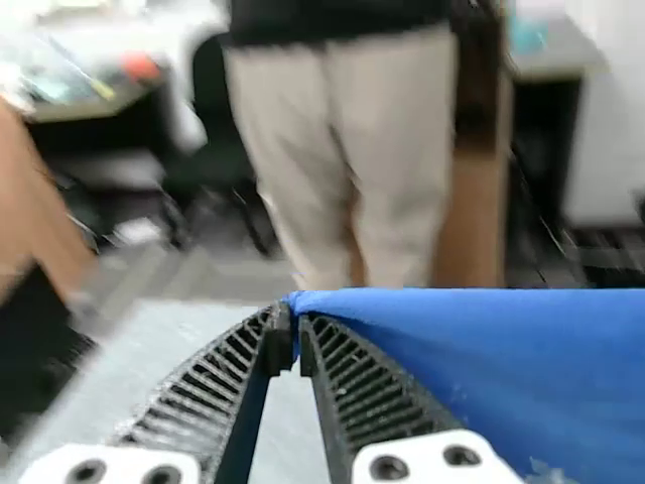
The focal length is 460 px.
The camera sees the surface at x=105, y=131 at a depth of 197 cm.
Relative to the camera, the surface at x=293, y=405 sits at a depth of 53 cm.
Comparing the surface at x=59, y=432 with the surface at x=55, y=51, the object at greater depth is the surface at x=55, y=51.
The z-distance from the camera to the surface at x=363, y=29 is 64 cm.
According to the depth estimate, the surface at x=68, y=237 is 173 cm from the camera.
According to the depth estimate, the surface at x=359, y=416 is 9 cm from the camera.
